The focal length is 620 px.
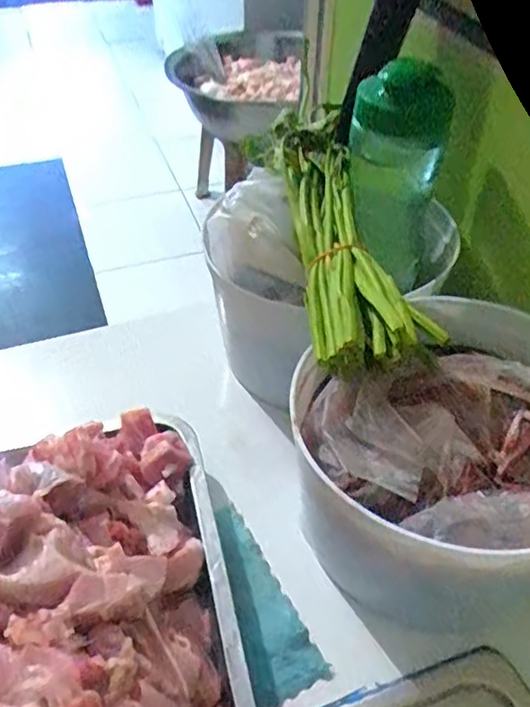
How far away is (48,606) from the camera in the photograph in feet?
1.03

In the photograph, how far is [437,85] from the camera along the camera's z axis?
0.46 m

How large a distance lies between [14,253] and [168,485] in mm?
1820

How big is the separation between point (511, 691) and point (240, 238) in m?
0.36

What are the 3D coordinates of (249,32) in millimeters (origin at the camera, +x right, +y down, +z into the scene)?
(-47, -980, 1922)

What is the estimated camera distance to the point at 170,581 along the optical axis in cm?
39.8

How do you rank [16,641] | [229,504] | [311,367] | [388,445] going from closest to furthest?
[16,641] < [388,445] < [311,367] < [229,504]

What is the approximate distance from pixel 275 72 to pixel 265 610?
5.686ft

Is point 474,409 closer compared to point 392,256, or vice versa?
point 474,409

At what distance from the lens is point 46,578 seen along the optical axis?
0.32 m

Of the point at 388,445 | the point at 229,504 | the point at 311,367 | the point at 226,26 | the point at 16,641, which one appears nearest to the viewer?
the point at 16,641

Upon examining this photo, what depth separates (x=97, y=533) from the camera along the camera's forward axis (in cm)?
38.5

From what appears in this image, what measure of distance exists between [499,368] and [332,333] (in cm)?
12.3

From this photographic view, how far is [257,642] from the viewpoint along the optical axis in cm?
40.7

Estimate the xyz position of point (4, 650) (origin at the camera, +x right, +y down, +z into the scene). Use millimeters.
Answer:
(-128, 147, 298)

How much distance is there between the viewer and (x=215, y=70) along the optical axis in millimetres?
1821

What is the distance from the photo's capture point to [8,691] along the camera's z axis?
0.29 metres

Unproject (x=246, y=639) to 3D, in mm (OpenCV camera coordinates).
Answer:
(-12, 186, 396)

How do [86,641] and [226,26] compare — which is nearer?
[86,641]

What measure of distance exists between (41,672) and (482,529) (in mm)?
236

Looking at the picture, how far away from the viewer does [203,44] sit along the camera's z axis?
172.6 centimetres

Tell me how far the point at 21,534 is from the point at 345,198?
0.33 metres
